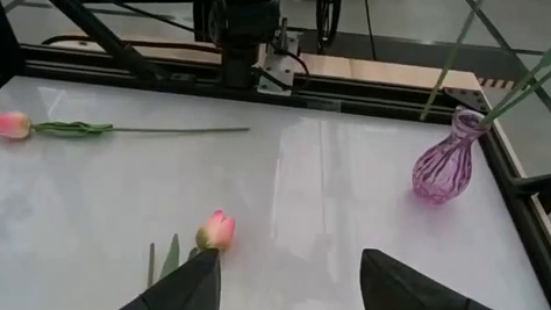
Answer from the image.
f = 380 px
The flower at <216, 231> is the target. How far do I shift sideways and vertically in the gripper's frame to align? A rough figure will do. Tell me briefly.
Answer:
Move 0.05 meters to the left and 0.10 meters down.
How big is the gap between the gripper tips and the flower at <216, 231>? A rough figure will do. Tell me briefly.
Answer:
0.27 meters in a straight line.
